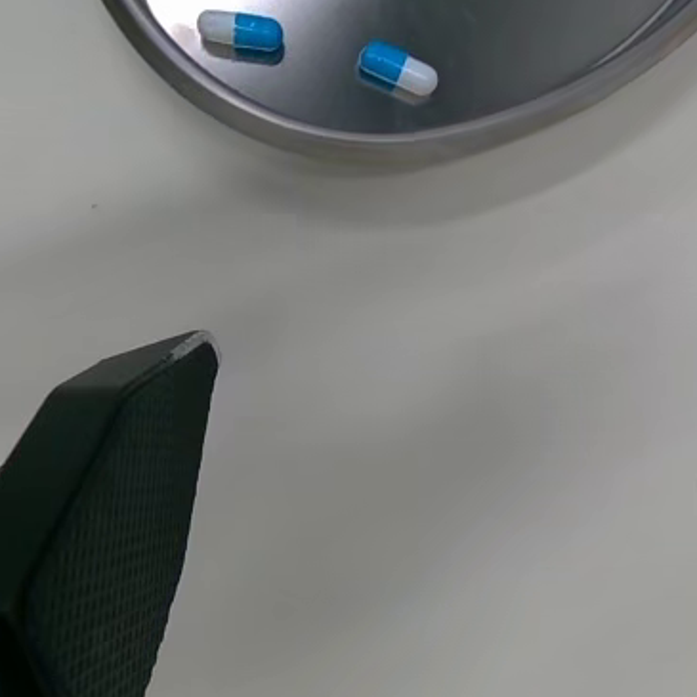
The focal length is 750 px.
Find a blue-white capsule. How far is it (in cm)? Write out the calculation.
Location: (237, 29)
Opposite edges: (200, 27), (283, 36)
Size in pixels = √((283 − 200)² + (36 − 27)²) = 83 px
Real size ≈ 2.0 cm
Distance from the camera = focal length × real size ÷ size in pixels = 750 × 2.0 ÷ 83 = 18.1 cm
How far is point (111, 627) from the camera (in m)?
0.065
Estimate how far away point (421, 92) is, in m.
0.185
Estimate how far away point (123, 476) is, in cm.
6.9
